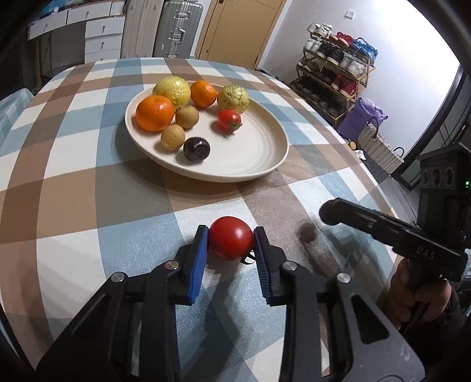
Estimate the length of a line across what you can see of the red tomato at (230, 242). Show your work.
Real size ≈ 3.3 cm
Edges: (227, 260), (236, 217)
Size in pixels = √((236 - 227)² + (260 - 217)²) = 44 px
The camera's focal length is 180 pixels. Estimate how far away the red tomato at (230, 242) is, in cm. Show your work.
Distance = focal length × real size / size in pixels = 180 × 3.3 / 44 = 13.5 cm
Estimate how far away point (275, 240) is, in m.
0.172
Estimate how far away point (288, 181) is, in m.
0.235
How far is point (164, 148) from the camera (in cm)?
19.0
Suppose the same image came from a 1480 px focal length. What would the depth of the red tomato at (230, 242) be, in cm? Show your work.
Distance = focal length × real size / size in pixels = 1480 × 3.3 / 44 = 111.0 cm
